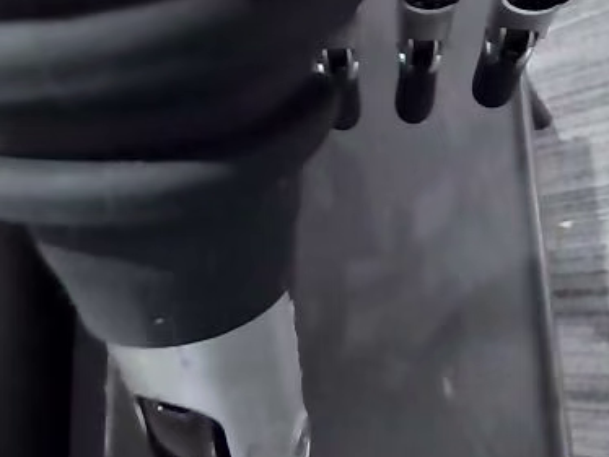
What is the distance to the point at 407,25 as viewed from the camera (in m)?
0.142

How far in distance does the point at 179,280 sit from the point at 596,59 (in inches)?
28.99

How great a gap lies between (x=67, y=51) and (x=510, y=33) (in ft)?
0.395

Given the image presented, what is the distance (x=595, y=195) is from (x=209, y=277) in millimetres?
673

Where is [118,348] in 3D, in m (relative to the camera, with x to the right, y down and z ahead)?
(-0.025, 0.016, 0.070)

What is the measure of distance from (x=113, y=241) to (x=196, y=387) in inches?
1.02

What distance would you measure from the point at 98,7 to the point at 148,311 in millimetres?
36

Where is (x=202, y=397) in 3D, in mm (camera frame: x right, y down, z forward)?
(-14, 24, 72)

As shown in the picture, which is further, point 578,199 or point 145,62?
point 578,199

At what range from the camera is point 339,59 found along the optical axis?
0.509ft

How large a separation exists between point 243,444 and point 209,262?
0.034 meters

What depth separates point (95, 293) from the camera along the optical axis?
0.207 ft

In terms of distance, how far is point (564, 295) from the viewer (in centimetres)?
62.4

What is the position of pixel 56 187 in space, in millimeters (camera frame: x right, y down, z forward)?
(-26, -4, 54)

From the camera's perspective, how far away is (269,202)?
62 mm

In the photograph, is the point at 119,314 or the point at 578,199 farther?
the point at 578,199

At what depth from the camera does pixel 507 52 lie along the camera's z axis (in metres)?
0.140

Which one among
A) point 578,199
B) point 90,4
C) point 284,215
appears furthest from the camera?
point 578,199

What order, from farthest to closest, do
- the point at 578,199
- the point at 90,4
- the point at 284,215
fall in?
1. the point at 578,199
2. the point at 284,215
3. the point at 90,4

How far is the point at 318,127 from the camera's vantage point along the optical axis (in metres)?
0.064

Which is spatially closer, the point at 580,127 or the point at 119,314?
the point at 119,314

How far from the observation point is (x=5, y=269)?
0.406 feet

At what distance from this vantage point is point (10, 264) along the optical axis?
0.125 metres
